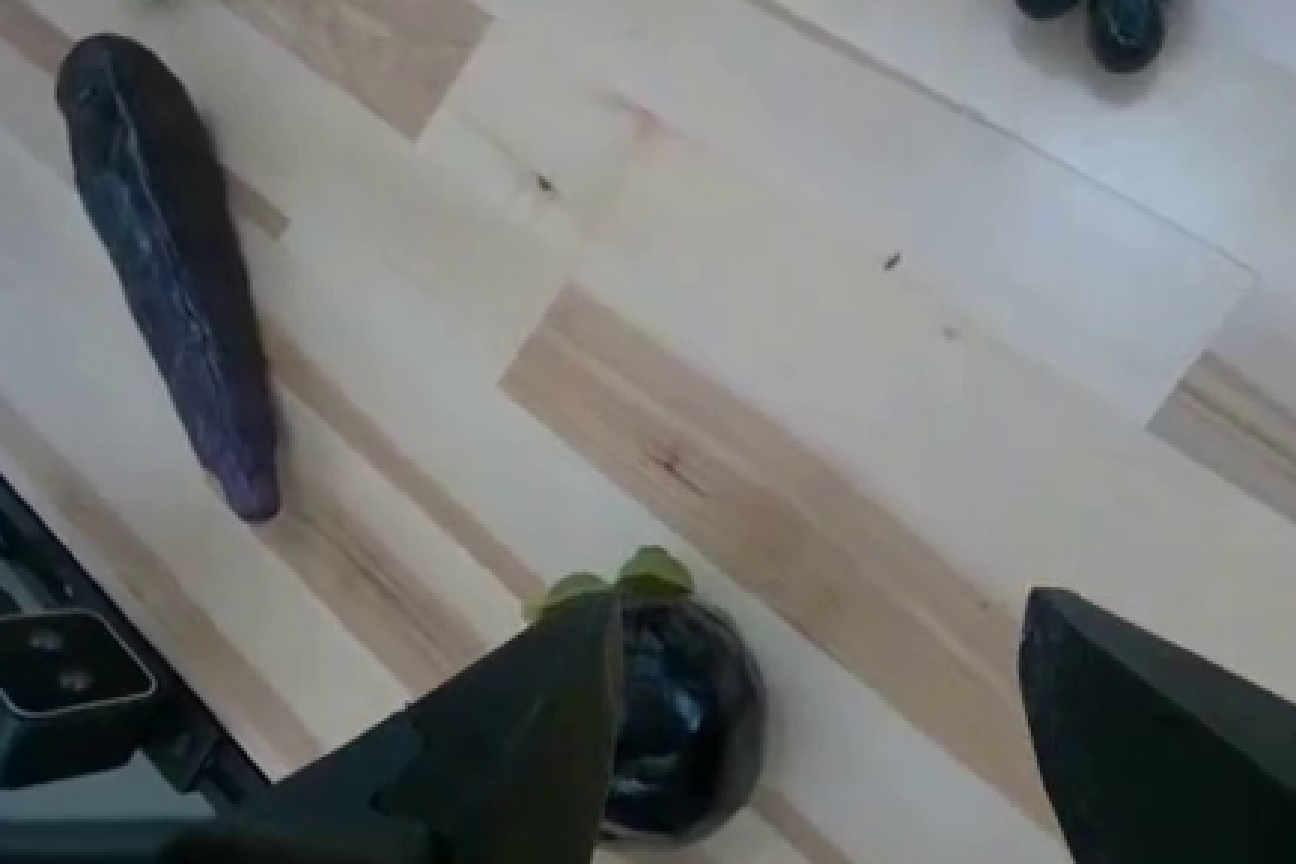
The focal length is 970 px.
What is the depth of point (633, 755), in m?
0.208
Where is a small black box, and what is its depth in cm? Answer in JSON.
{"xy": [40, 695], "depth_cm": 27.2}
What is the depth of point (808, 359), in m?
0.256
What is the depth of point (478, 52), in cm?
30.0
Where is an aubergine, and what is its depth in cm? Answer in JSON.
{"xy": [150, 180], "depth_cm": 29.7}
